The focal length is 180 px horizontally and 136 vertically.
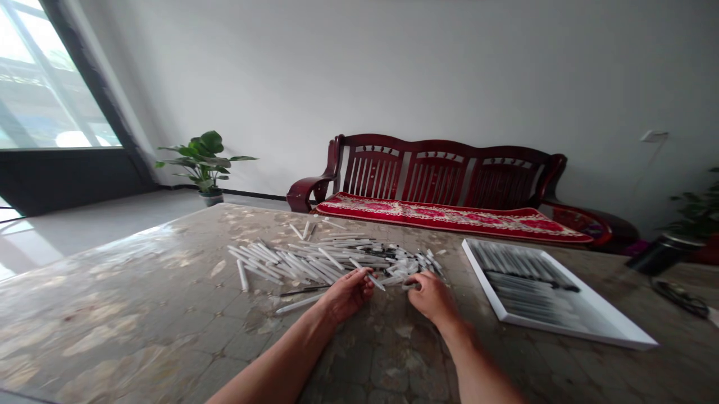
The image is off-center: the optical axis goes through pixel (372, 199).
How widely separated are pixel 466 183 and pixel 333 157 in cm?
110.1

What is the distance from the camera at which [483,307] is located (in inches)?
15.24

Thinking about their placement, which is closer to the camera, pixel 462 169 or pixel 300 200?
pixel 300 200

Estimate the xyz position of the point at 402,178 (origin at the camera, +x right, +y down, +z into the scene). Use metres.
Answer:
(0.237, -0.227, 1.421)

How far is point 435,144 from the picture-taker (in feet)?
4.42

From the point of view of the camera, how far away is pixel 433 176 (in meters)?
1.42

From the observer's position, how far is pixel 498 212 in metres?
1.40

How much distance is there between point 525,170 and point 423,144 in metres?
0.83

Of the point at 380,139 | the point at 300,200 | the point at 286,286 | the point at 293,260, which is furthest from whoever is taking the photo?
the point at 380,139

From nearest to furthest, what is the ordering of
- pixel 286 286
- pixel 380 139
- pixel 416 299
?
pixel 416 299
pixel 286 286
pixel 380 139

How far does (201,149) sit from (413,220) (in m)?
1.91

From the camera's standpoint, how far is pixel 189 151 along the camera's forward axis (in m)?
1.33

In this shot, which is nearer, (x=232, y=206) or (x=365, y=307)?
(x=365, y=307)

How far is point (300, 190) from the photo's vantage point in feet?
3.27

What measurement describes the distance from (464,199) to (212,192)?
227.1 cm

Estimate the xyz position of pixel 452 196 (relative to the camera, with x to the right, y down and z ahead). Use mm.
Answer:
(646, -33, 1437)

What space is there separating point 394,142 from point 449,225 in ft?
2.97

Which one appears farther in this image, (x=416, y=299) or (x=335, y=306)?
(x=416, y=299)

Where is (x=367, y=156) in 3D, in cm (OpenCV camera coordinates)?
(-4.5, -45.6, 140.4)

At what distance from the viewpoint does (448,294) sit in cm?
34.6

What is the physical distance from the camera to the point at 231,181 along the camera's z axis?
65.97 inches

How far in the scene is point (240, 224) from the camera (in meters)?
0.62

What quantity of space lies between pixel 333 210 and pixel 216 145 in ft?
4.42
